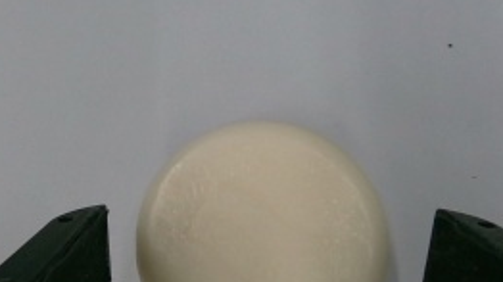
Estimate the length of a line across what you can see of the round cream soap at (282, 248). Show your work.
True span ≈ 6.2 cm
Edge pixels: (137, 248), (388, 248)
Apparent span = 388 - 137 = 251 px
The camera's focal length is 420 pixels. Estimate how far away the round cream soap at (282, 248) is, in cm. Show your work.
Depth = focal length * true span / apparent span = 420 * 6.2 / 251 = 10.4 cm
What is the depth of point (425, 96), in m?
0.140
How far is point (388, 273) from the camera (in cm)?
13.2
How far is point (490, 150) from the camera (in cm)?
13.6
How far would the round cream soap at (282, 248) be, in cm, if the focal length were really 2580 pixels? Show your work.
Depth = focal length * true span / apparent span = 2580 * 6.2 / 251 = 63.7 cm
